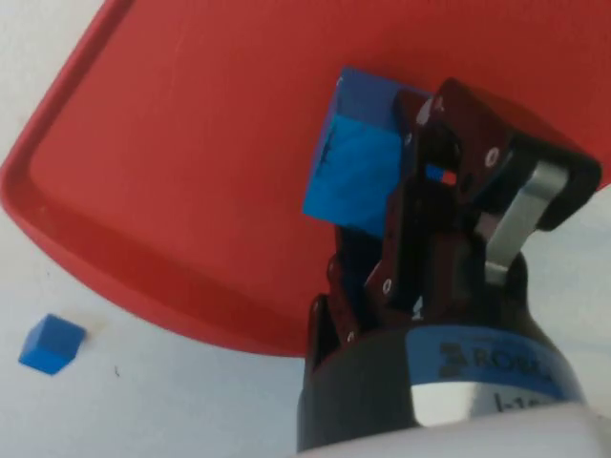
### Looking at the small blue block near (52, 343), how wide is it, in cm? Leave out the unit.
3.8

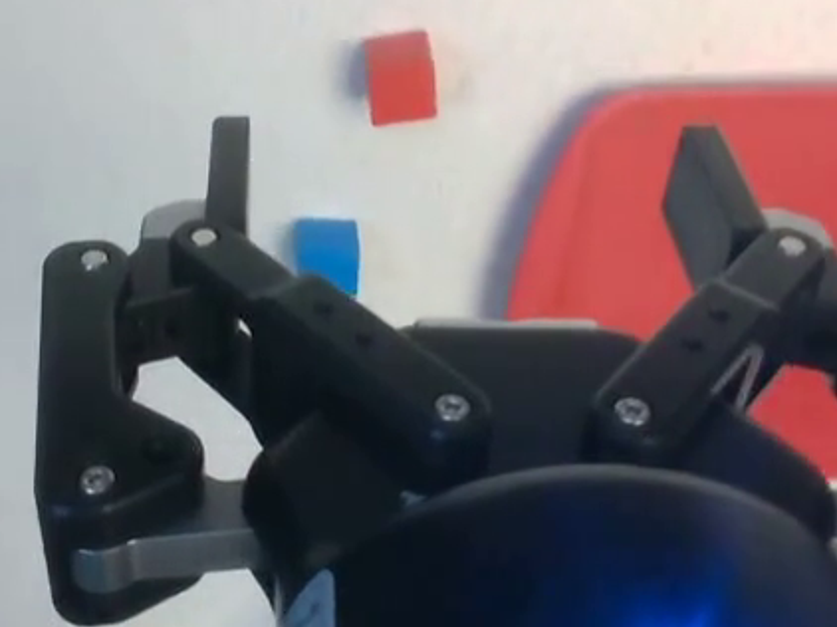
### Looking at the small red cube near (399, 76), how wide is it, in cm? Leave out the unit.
2.9

